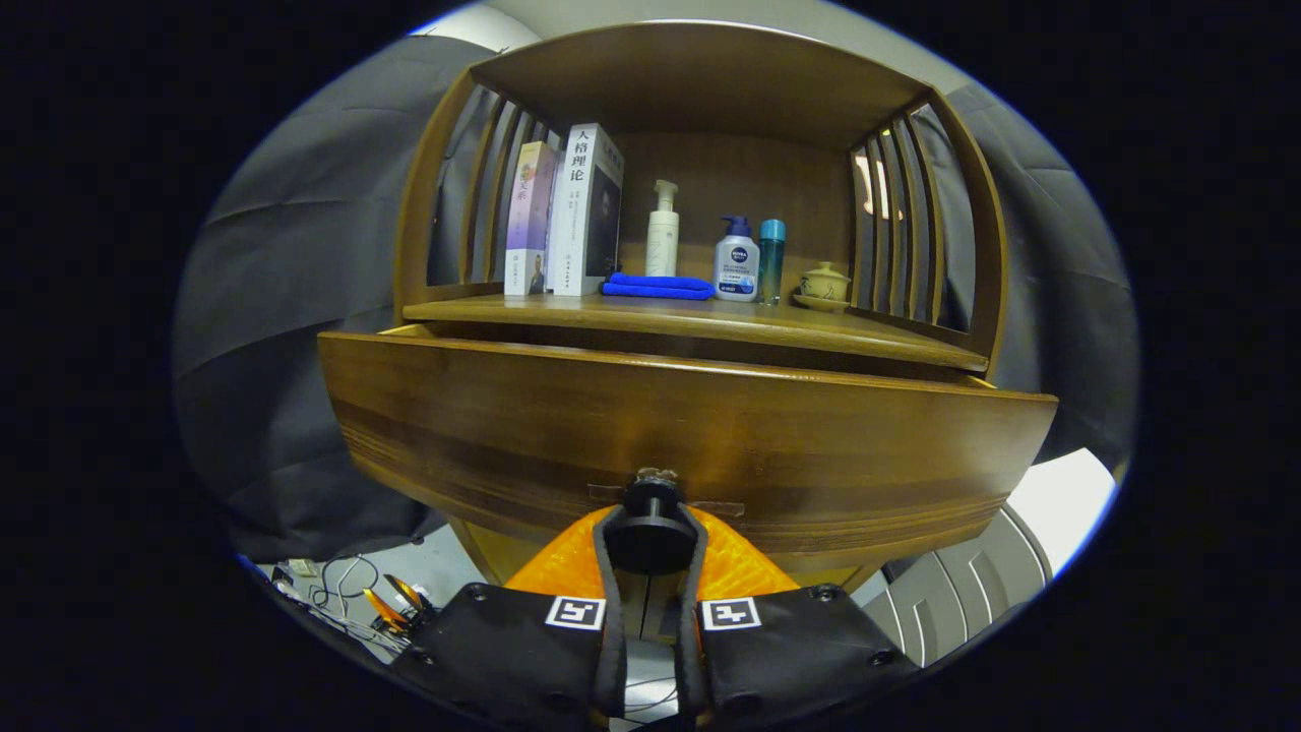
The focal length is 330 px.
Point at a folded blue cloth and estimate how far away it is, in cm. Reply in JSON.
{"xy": [659, 287], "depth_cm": 37.2}
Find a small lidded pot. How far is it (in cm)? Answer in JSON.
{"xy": [823, 285], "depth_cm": 40.2}
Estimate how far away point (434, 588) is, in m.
0.597
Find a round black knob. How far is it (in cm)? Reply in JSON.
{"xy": [651, 529], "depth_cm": 11.0}
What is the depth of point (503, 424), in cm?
14.2
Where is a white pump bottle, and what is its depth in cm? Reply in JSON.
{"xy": [663, 232], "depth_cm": 40.3}
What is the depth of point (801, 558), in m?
0.149
